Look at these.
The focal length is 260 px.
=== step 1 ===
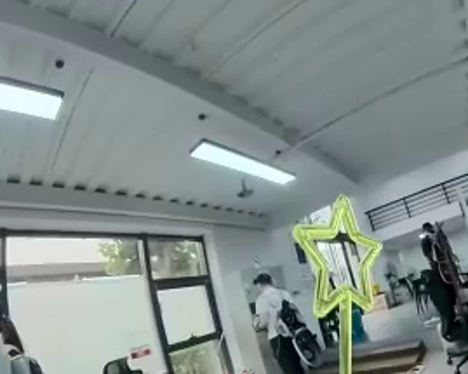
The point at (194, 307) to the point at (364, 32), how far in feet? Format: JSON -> {"estimate_ft": 11.8}
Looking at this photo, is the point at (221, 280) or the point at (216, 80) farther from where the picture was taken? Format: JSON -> {"estimate": "point at (221, 280)"}
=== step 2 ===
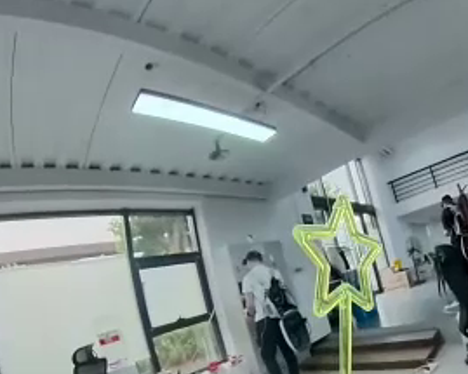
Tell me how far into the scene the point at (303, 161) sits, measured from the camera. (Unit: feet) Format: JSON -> {"estimate_ft": 12.3}
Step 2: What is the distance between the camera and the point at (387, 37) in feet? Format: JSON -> {"estimate_ft": 6.0}
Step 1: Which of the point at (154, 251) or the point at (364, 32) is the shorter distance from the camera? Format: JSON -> {"estimate": "point at (364, 32)"}
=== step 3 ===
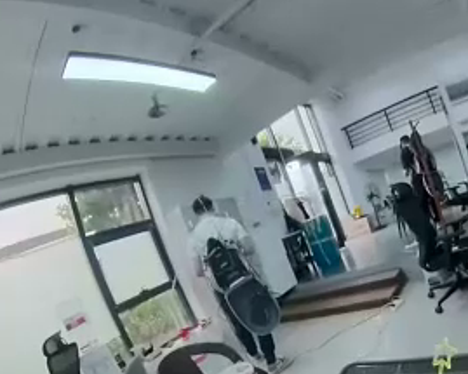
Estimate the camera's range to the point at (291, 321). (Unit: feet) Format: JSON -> {"estimate_ft": 9.4}
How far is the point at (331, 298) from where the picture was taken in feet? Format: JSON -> {"estimate_ft": 9.0}
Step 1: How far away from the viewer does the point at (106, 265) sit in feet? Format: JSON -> {"estimate_ft": 10.5}
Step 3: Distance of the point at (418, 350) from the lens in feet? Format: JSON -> {"estimate_ft": 3.7}
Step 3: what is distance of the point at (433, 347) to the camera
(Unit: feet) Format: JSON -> {"estimate_ft": 3.5}
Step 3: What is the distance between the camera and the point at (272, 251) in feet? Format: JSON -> {"estimate_ft": 12.2}
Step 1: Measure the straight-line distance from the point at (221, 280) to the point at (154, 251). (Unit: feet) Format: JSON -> {"estimate_ft": 3.2}
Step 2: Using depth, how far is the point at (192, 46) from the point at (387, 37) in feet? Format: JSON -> {"estimate_ft": 4.7}
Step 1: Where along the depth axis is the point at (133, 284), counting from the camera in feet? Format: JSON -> {"estimate_ft": 10.7}
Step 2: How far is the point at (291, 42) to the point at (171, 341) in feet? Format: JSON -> {"estimate_ft": 10.7}
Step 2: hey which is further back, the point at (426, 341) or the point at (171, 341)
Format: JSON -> {"estimate": "point at (171, 341)"}
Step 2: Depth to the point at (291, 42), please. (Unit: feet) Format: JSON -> {"estimate_ft": 6.4}
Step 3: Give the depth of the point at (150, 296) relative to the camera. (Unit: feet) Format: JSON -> {"estimate_ft": 10.6}
